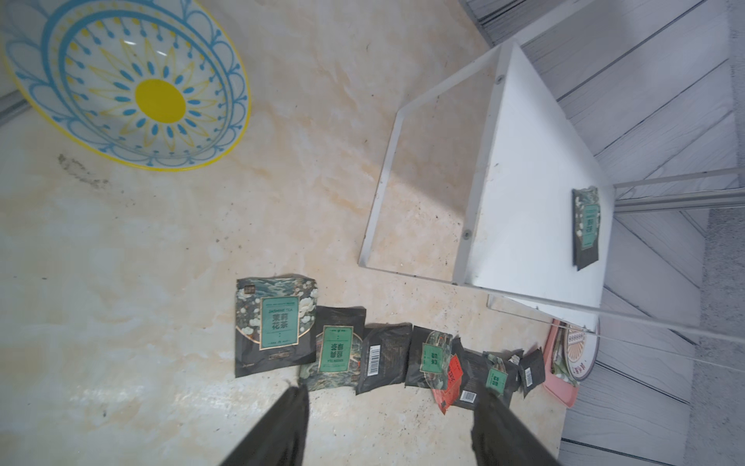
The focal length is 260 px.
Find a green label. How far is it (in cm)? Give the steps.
Location: (588, 224)
Opposite edges: (588, 247), (592, 205)
Span in the image = √((592 - 588)² + (247 - 205)²) = 42 px
True span ≈ 4.7 cm
Distance = focal length · true span / span in the image = 260 · 4.7 / 42 = 29.1 cm
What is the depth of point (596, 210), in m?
0.312
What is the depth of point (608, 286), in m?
0.750
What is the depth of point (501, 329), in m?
0.504
